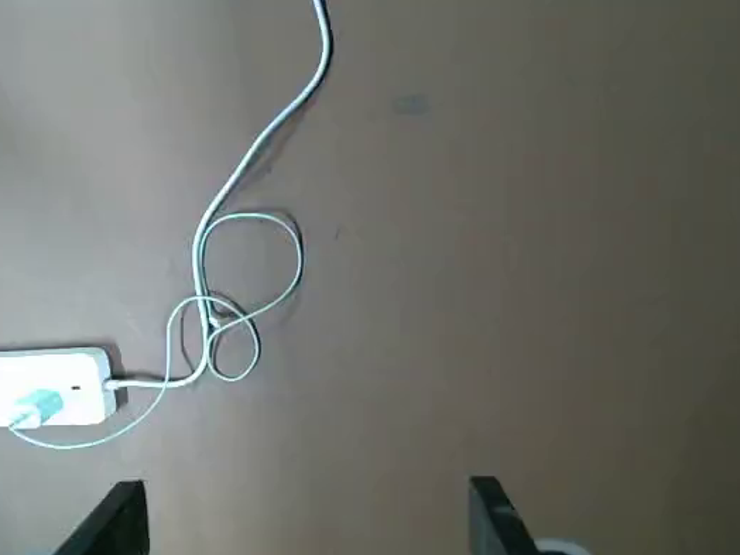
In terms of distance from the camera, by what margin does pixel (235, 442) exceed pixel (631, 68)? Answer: 3.9 inches
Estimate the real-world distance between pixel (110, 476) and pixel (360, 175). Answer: 19.2 inches
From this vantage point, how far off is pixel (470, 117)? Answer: 22.3 inches
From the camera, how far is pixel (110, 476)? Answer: 26.3 inches
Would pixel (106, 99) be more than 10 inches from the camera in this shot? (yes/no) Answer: yes
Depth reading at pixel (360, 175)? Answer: 23.0 inches
